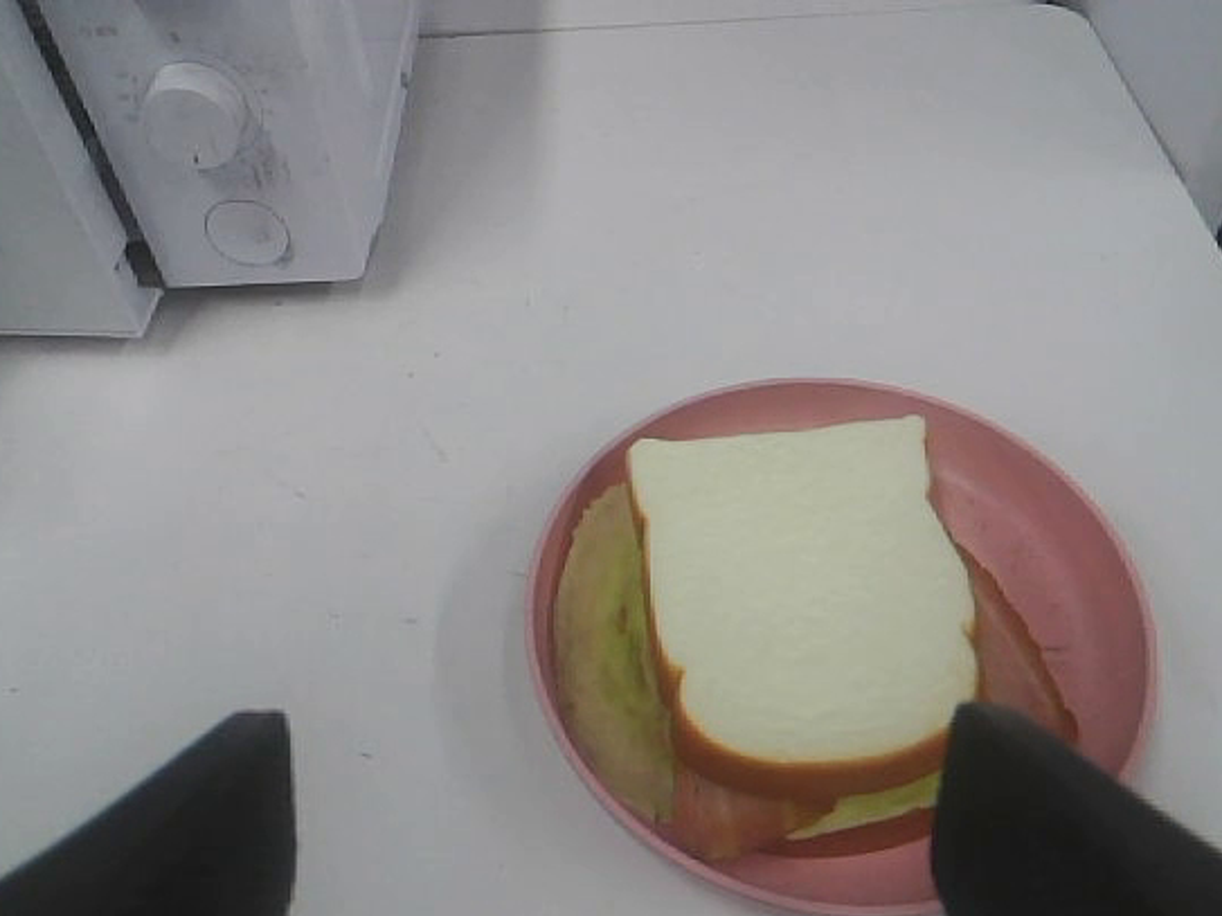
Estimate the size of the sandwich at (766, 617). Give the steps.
True size ≈ 15.1 cm
Edges: (677, 441), (881, 845)
Size in pixels = √((881 - 677)² + (845 - 441)²) = 453 px
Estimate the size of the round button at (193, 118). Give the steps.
True size ≈ 3.9 cm
Edges: (180, 163), (208, 68)
Size in pixels = √((208 - 180)² + (163 - 68)²) = 99 px
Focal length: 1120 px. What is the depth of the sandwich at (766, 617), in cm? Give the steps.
Depth = focal length · true size / size in pixels = 1120 · 15.1 / 453 = 37.3 cm
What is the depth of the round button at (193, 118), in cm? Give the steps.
Depth = focal length · true size / size in pixels = 1120 · 3.9 / 99 = 44.1 cm
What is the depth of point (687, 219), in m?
0.57
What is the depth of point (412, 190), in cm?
59.3
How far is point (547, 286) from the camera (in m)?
0.54
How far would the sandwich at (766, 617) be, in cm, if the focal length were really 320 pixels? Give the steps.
Depth = focal length · true size / size in pixels = 320 · 15.1 / 453 = 10.7 cm
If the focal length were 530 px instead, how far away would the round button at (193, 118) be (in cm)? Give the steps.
Depth = focal length · true size / size in pixels = 530 · 3.9 / 99 = 20.9 cm
